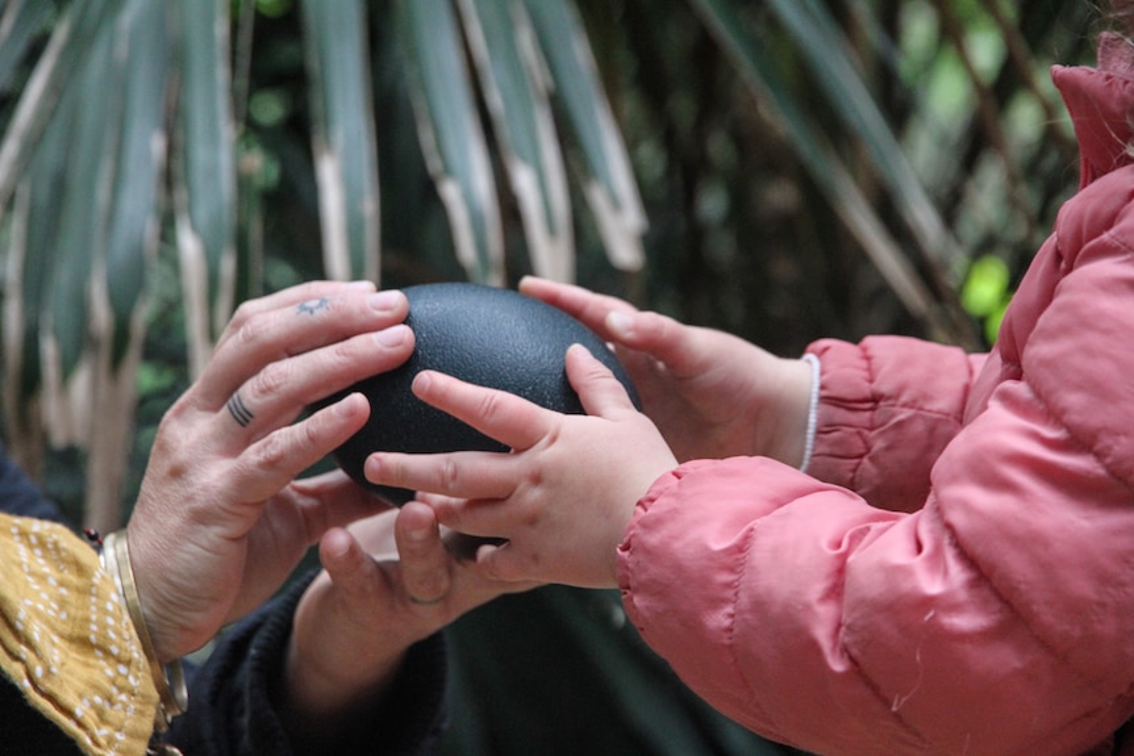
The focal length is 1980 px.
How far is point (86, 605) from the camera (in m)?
0.70
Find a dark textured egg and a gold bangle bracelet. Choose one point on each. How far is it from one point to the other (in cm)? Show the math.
Dark textured egg: at (471, 356), depth: about 70.2 cm
Gold bangle bracelet: at (133, 606), depth: about 71.2 cm
Offset across the image: about 15.1 cm
Depth offset = 71.2 - 70.2 = 1.0 cm
Straight-line distance = sqrt(offset across the image^2 + depth offset^2) = sqrt(15.1^2 + 1.0^2) = 15.1 cm
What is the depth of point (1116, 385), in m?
0.58
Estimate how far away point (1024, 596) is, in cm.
58.5
